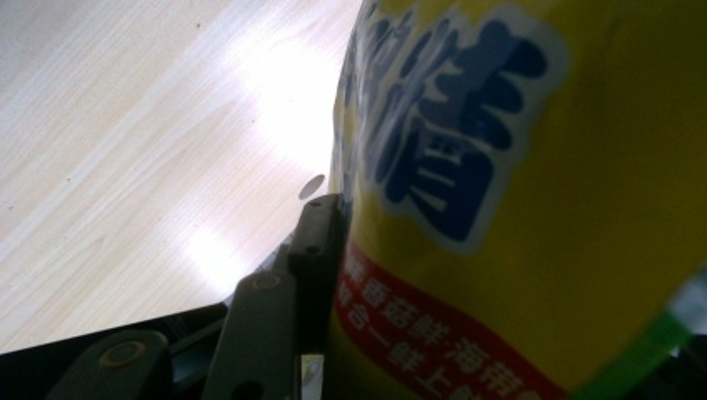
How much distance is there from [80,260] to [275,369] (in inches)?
12.04

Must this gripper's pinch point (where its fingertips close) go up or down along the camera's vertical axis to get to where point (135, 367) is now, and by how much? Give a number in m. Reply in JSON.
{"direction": "down", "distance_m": 0.020}

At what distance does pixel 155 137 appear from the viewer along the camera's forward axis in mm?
246

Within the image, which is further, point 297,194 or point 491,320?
point 297,194

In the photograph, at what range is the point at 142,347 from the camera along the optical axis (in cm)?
6.1

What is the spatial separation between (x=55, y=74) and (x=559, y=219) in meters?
0.218

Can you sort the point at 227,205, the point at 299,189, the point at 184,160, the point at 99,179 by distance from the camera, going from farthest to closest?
the point at 299,189 → the point at 227,205 → the point at 184,160 → the point at 99,179

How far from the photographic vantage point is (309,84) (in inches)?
12.86

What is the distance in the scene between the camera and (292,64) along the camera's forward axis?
293 mm

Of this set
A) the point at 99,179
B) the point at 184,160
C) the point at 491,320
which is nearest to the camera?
the point at 491,320

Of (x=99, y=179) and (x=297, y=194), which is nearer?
(x=99, y=179)

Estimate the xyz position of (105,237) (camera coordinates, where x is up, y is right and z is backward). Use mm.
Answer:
(-30, -197, -287)

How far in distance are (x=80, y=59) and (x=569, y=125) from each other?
0.697 ft

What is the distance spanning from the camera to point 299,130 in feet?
1.216

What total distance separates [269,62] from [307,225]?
8.37 inches

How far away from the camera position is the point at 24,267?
249 mm

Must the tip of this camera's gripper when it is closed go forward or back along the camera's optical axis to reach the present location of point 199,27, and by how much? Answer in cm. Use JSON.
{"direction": "forward", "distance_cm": 9.6}

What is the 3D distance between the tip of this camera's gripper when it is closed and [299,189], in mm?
347

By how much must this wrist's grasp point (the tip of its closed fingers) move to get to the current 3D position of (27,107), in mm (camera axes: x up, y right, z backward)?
(51, -165, -61)

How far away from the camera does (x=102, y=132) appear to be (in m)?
0.213

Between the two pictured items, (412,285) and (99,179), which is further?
(99,179)

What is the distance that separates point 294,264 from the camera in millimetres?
86

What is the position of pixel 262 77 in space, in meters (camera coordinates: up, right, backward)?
(0.095, -0.070, -0.280)

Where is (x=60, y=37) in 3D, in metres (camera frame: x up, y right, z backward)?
(0.073, -0.131, -0.161)

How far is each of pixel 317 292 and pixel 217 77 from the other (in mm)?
210

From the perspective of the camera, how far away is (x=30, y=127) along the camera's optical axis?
0.596 ft
